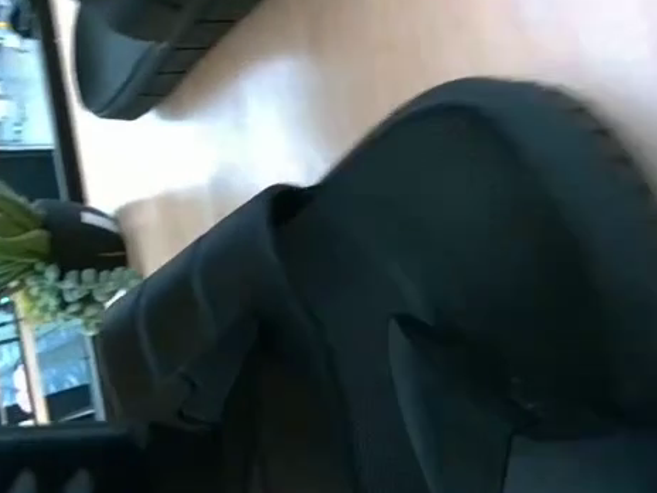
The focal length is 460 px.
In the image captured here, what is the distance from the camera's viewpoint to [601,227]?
0.08m

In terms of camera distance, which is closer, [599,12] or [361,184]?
[599,12]

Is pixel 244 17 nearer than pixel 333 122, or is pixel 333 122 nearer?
pixel 333 122

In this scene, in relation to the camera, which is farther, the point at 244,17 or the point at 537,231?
the point at 244,17

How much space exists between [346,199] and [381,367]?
40 mm

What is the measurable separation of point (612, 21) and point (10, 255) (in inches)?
14.13

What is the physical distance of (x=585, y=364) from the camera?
8.0 centimetres

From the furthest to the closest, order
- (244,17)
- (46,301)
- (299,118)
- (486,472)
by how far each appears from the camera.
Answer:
(46,301) > (244,17) > (299,118) > (486,472)

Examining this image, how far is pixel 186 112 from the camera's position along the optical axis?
0.674ft

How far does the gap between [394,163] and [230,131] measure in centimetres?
9.4

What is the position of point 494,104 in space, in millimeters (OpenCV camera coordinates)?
(30, -26, 87)

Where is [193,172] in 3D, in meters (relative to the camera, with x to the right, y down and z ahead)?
(-0.063, -0.034, 0.207)

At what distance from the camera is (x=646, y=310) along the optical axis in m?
0.07

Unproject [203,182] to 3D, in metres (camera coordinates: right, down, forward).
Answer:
(-0.056, -0.029, 0.200)

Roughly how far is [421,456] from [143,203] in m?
0.24

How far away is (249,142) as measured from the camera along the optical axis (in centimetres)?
16.6

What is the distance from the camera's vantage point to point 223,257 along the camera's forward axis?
0.393 feet

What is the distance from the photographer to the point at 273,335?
11.1 cm

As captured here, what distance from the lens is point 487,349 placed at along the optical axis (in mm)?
91

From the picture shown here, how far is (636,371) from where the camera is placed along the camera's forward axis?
7.6 cm

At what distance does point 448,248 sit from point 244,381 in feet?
0.16

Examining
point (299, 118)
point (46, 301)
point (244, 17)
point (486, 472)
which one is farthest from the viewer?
point (46, 301)

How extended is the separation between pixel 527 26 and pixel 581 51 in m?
0.01
